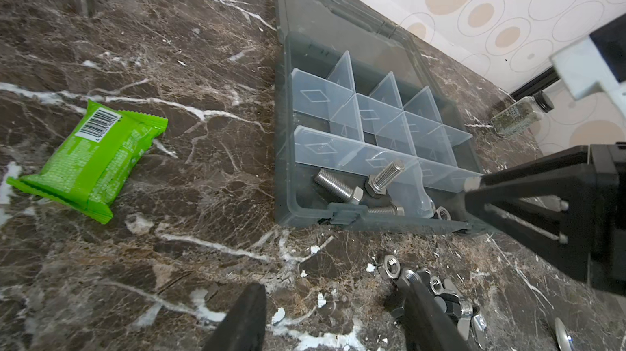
Question: For the organizer box at [393, 226], what's the left/right correction for the gripper?
A. right by 6.4 centimeters
B. left by 6.4 centimeters
Answer: A. right by 6.4 centimeters

Question: would 30 centimeters of forward travel leave the gripper short of the organizer box at [393, 226]
A. No
B. Yes
Answer: A. No

